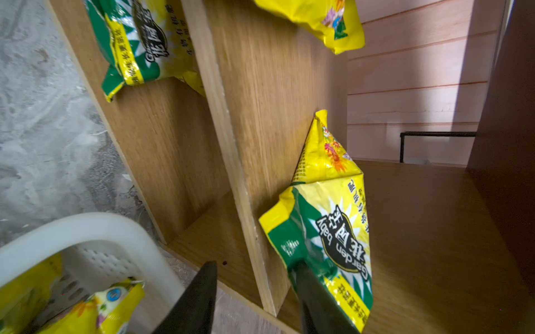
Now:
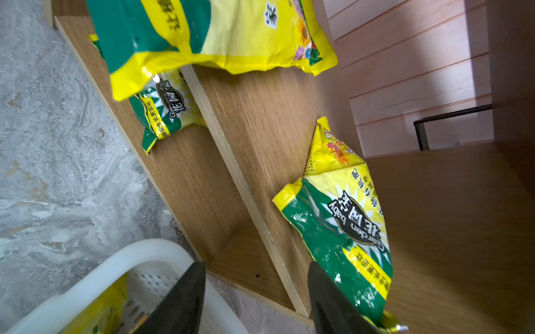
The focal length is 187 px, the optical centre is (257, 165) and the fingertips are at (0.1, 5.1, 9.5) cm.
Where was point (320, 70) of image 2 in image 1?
[343, 48]
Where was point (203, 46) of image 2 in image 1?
out of view
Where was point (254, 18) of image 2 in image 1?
out of view
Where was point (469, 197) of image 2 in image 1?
[441, 217]
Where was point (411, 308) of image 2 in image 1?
[382, 320]
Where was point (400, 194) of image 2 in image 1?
[378, 202]
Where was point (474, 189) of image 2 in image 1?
[447, 210]
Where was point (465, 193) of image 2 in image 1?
[439, 211]
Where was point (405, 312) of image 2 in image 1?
[375, 323]
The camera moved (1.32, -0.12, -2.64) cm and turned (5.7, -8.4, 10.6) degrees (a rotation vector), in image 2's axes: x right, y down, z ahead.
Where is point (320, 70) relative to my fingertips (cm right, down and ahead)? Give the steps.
In image 1: (343, 48)
Lens distortion: small
Corrected for the turn = (343, 48) rotated by (-5.7, 8.4, -10.6) degrees = (350, 49)
Disparity in x = 350 - 320 = 30 px
Pixels from centre = 350 - 257 = 93 px
Depth = (focal length * move right - pixels from centre * move ahead) / disparity = (187 * 1.32 - 93 * (-2.64)) / 30 = (246.84 - (-245.52)) / 30 = 492.36 / 30 = 16.4 cm
Right of the camera: about 5.5 cm
Down from the camera: about -7.8 cm
Offset = (right, down, depth) - fingertips = (5.5, -7.8, 16.4) - (0.1, 5.1, 9.5) = (5.4, -12.9, 6.9) cm
Between the fingers? no
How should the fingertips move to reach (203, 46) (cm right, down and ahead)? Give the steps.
In image 1: out of view, so can't triangulate
Depth: about 8.0 cm
Right of the camera: about -2.3 cm
Down from the camera: about -4.7 cm
Offset = (right, down, depth) - fingertips = (-2.3, -4.7, 8.0) - (0.1, 5.1, 9.5) = (-2.4, -9.8, -1.5) cm
Between the fingers? no
